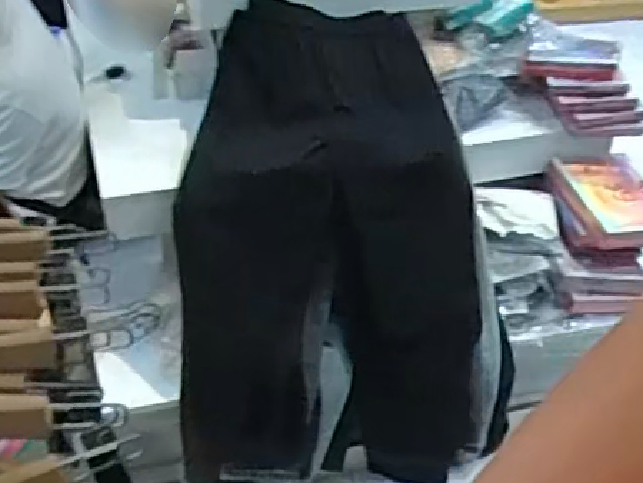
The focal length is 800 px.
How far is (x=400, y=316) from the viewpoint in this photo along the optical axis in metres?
1.55

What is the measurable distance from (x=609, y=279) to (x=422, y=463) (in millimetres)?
526

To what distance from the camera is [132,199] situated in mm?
1476

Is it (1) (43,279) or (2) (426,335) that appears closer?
(1) (43,279)

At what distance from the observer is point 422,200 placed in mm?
1541

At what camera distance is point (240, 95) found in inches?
54.99

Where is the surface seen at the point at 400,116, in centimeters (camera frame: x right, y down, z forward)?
(15.4, -24.3, 157.1)

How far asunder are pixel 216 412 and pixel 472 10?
94.3cm

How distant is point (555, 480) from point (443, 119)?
4.265 feet

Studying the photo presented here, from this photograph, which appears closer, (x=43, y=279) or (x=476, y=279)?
(x=43, y=279)

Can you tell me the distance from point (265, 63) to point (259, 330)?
48.0 centimetres

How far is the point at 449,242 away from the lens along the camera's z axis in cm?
156.4

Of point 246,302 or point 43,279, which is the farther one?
point 246,302

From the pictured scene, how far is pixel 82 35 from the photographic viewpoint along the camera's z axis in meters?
1.66

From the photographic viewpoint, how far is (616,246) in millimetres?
1561

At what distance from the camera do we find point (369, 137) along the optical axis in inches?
59.53

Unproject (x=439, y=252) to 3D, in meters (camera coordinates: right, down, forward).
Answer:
(0.228, 0.021, 1.557)

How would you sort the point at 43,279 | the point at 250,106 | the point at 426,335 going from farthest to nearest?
the point at 426,335 > the point at 250,106 > the point at 43,279

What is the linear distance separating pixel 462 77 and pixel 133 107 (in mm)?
660

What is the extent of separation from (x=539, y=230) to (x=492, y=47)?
15.31 inches

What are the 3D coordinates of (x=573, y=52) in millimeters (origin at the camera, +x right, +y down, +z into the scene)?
(505, -379, 1623)

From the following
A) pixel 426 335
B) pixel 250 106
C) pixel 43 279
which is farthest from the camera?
pixel 426 335

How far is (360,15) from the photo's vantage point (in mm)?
1527
